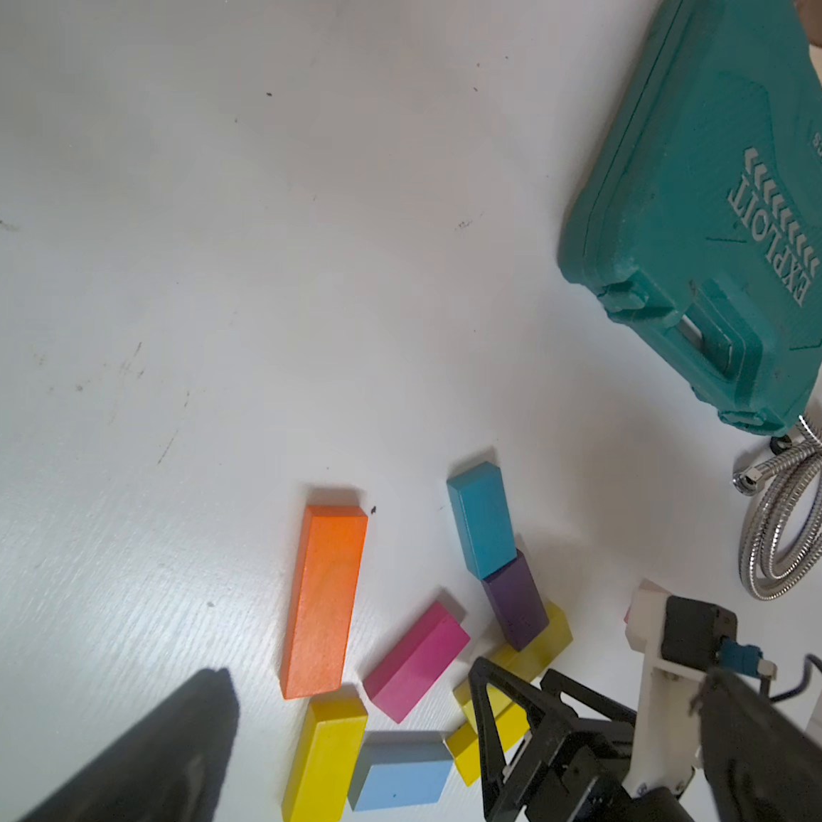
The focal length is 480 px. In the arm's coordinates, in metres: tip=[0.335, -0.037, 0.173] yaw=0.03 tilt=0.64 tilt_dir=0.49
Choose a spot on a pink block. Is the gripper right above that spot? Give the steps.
Pink block: at (433, 644)
Going straight down, the gripper lands at: (279, 480)
Error right in the image ≈ 0.074 m
Error up in the image ≈ -0.102 m
Image right, in the arm's axes = (cos(yaw), sin(yaw)) = (cos(0.03), sin(0.03)) = (1.000, 0.030)
Image up, in the arm's axes = (-sin(yaw), cos(yaw)) = (-0.030, 1.000)
Move = error right × image right + error up × image up = 0.074 × (1.000, 0.030) + (-0.102) × (-0.030, 1.000) = (0.077, -0.100) m
Goal = tip + move = (0.335, -0.037) + (0.077, -0.100) = (0.412, -0.137) m
Distance to move = √(0.077² + (-0.100)²) = 0.126 m
Lined up (within 0.02 m)? 0.126 ≥ 0.02, so no
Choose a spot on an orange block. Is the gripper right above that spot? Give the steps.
Orange block: at (333, 525)
Going straight down, the gripper lands at: (279, 480)
Error right in the image ≈ 0.020 m
Error up in the image ≈ -0.021 m
Image right, in the arm's axes = (cos(yaw), sin(yaw)) = (cos(0.03), sin(0.03)) = (1.000, 0.030)
Image up, in the arm's axes = (-sin(yaw), cos(yaw)) = (-0.030, 1.000)
Move = error right × image right + error up × image up = 0.020 × (1.000, 0.030) + (-0.021) × (-0.030, 1.000) = (0.021, -0.020) m
Goal = tip + move = (0.335, -0.037) + (0.021, -0.020) = (0.356, -0.057) m
Distance to move = √(0.021² + (-0.020)²) = 0.029 m
Lined up (within 0.02 m)? 0.029 ≥ 0.02, so no
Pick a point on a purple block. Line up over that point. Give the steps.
Purple block: at (518, 606)
Going straight down, the gripper lands at: (279, 480)
Error right in the image ≈ 0.136 m
Error up in the image ≈ -0.100 m
Image right, in the arm's axes = (cos(yaw), sin(yaw)) = (cos(0.03), sin(0.03)) = (1.000, 0.030)
Image up, in the arm's axes = (-sin(yaw), cos(yaw)) = (-0.030, 1.000)
Move = error right × image right + error up × image up = 0.136 × (1.000, 0.030) + (-0.100) × (-0.030, 1.000) = (0.139, -0.096) m
Goal = tip + move = (0.335, -0.037) + (0.139, -0.096) = (0.474, -0.133) m
Distance to move = √(0.139² + (-0.096)²) = 0.169 m
Already lined up (within 0.02 m)? 0.169 ≥ 0.02, so no
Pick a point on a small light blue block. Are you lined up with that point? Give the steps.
Small light blue block: at (476, 490)
Going straight down, the gripper lands at: (279, 480)
Error right in the image ≈ 0.101 m
Error up in the image ≈ -0.019 m
Image right, in the arm's axes = (cos(yaw), sin(yaw)) = (cos(0.03), sin(0.03)) = (1.000, 0.030)
Image up, in the arm's axes = (-sin(yaw), cos(yaw)) = (-0.030, 1.000)
Move = error right × image right + error up × image up = 0.101 × (1.000, 0.030) + (-0.019) × (-0.030, 1.000) = (0.102, -0.016) m
Goal = tip + move = (0.335, -0.037) + (0.102, -0.016) = (0.437, -0.053) m
Distance to move = √(0.102² + (-0.016)²) = 0.103 m
Lined up (within 0.02 m)? 0.103 ≥ 0.02, so no
